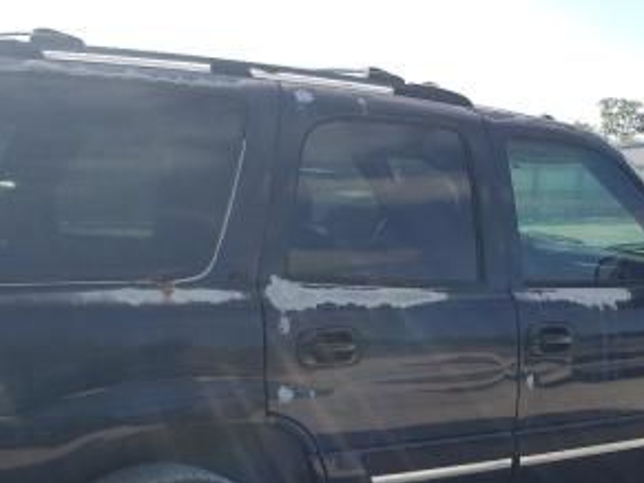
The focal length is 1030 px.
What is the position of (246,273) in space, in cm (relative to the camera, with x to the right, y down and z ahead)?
(-22, 9, 300)

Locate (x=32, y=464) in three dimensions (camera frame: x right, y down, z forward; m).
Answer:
(-0.74, 0.57, 2.57)

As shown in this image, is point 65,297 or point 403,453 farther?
point 403,453

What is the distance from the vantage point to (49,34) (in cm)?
308

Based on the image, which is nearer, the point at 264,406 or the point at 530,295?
the point at 264,406

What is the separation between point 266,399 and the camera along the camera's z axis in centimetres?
296

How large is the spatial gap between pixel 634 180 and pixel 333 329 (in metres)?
1.68

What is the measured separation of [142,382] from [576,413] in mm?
1715

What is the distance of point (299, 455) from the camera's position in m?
3.07

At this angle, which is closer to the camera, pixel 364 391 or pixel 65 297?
pixel 65 297

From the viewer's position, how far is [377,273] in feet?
10.8

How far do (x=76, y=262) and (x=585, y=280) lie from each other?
1947mm

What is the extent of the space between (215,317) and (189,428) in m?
0.32

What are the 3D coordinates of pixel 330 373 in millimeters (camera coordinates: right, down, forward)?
(27, 398, 3085)

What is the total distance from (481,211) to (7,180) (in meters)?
1.63

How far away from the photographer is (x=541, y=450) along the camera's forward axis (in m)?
3.60

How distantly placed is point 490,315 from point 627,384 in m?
0.76

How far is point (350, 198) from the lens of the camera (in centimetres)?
333

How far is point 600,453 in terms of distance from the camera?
381cm

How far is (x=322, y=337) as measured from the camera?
3067mm

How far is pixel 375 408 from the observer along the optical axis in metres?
3.17
